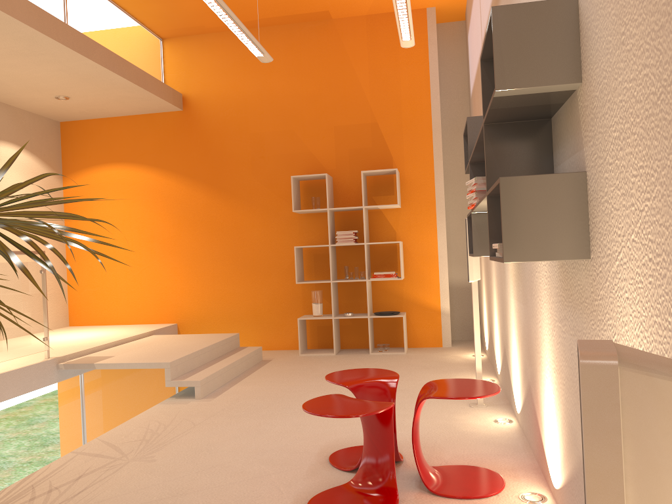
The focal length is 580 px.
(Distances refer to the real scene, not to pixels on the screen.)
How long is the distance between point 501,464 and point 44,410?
370cm

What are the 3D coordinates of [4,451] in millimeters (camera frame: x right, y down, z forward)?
(-2453, 1476, 4312)

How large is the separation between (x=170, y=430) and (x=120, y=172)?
4.35m

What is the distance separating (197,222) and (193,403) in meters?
3.05

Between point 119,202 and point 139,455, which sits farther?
point 119,202

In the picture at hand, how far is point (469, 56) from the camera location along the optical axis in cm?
646

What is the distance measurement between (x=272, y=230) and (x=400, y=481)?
4.47 m

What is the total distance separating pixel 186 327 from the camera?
711 cm

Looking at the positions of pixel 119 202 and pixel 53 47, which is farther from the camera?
pixel 119 202

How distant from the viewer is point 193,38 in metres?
7.08

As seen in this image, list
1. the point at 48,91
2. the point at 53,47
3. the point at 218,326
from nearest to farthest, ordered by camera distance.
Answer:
1. the point at 53,47
2. the point at 48,91
3. the point at 218,326

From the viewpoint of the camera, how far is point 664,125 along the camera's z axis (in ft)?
3.75

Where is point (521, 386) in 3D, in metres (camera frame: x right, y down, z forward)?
(1.10, 0.80, 3.44)

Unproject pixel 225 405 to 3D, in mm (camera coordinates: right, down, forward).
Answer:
(-837, 1165, 4405)

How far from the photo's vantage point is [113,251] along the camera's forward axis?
23.9 ft

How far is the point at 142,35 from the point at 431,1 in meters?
3.30

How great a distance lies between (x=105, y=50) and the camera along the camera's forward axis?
5474 millimetres

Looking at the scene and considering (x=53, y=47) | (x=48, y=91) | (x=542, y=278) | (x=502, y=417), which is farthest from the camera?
(x=48, y=91)

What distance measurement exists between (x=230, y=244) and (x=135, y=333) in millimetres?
1489

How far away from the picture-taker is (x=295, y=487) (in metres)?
2.79

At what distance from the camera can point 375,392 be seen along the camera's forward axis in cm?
298

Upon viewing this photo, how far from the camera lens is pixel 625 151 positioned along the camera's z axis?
1384 mm

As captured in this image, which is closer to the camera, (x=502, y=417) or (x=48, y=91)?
(x=502, y=417)
